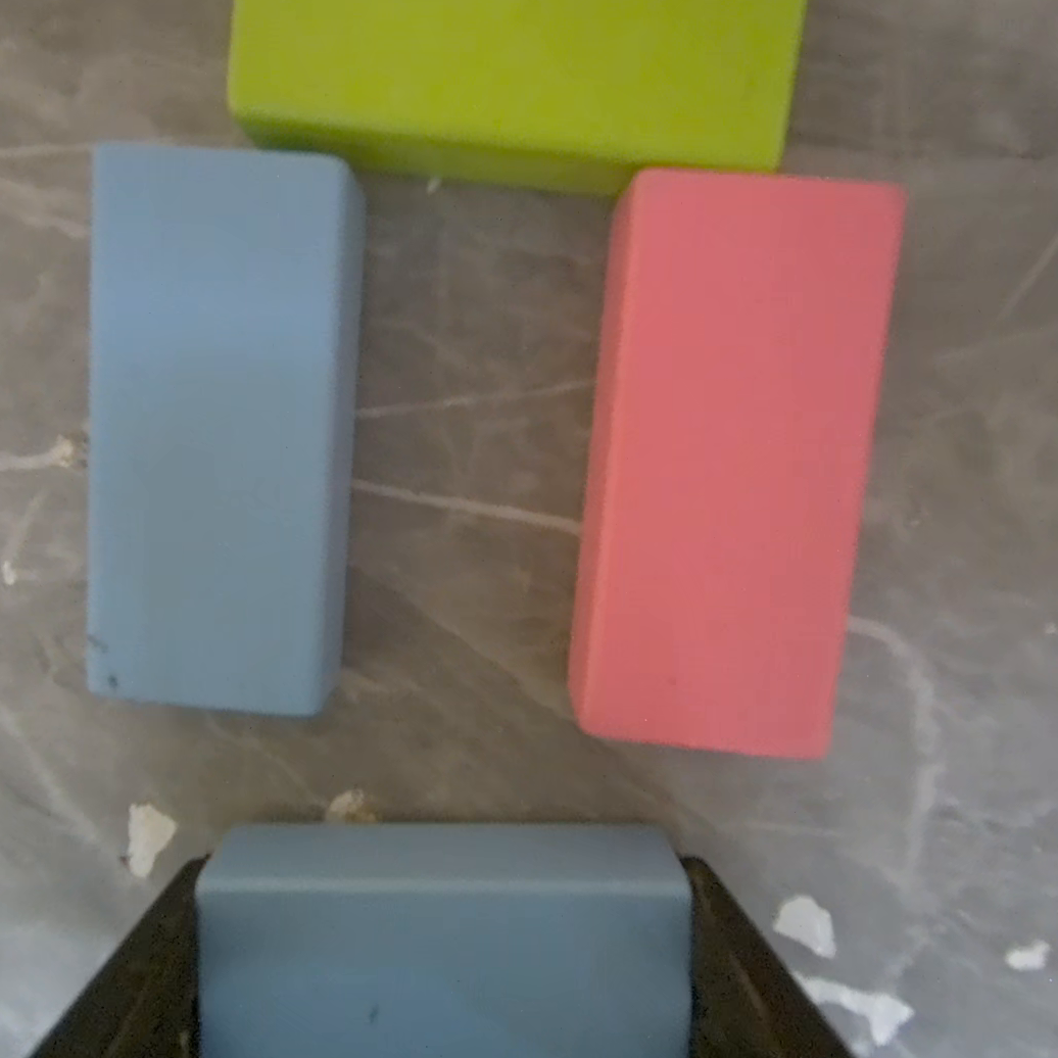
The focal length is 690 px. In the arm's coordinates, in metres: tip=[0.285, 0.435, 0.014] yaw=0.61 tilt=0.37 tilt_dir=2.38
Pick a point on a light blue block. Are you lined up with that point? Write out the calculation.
Light blue block: pixel (439, 969)
Spot straight below the gripper: (435, 899)
Offset right in the picture ≈ 0.001 m
Offset up in the picture ≈ 0.003 m
Picture right, in the arm's axes = (cos(yaw), sin(yaw)) = (cos(0.61), sin(0.61)) = (0.820, 0.573)
Picture up, in the arm's axes = (-sin(yaw), cos(yaw)) = (-0.573, 0.820)
Move = offset right * picture right + offset up * picture up = 0.001 * (0.820, 0.573) + 0.003 * (-0.573, 0.820) = (-0.001, 0.003) m
Goal = tip + move = (0.285, 0.435) + (-0.001, 0.003) = (0.284, 0.438) m
Length of the move = sqrt((-0.001)^2 + 0.003^2) = 0.003 m
Lined up (within 0.02 m)? 0.003 < 0.02, so yes
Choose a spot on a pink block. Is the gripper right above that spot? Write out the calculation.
Pink block: pixel (740, 464)
Spot straight below the gripper: (435, 899)
Offset right in the picture ≈ 0.034 m
Offset up in the picture ≈ 0.057 m
Picture right, in the arm's axes = (cos(yaw), sin(yaw)) = (cos(0.61), sin(0.61)) = (0.820, 0.573)
Picture up, in the arm's axes = (-sin(yaw), cos(yaw)) = (-0.573, 0.820)
Move = offset right * picture right + offset up * picture up = 0.034 * (0.820, 0.573) + 0.057 * (-0.573, 0.820) = (-0.005, 0.066) m
Goal = tip + move = (0.285, 0.435) + (-0.005, 0.066) = (0.280, 0.501) m
Length of the move = sqrt((-0.005)^2 + 0.066^2) = 0.066 m
Lined up (within 0.02 m)? 0.066 >= 0.02, so no
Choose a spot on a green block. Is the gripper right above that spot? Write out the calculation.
Green block: pixel (523, 29)
Spot straight below the gripper: (435, 899)
Offset right in the picture ≈ 0.009 m
Offset up in the picture ≈ 0.099 m
Picture right, in the arm's axes = (cos(yaw), sin(yaw)) = (cos(0.61), sin(0.61)) = (0.820, 0.573)
Picture up, in the arm's axes = (-sin(yaw), cos(yaw)) = (-0.573, 0.820)
Move = offset right * picture right + offset up * picture up = 0.009 * (0.820, 0.573) + 0.099 * (-0.573, 0.820) = (-0.049, 0.086) m
Goal = tip + move = (0.285, 0.435) + (-0.049, 0.086) = (0.236, 0.521) m
Length of the move = sqrt((-0.049)^2 + 0.086^2) = 0.099 m
Lined up (within 0.02 m)? 0.099 >= 0.02, so no
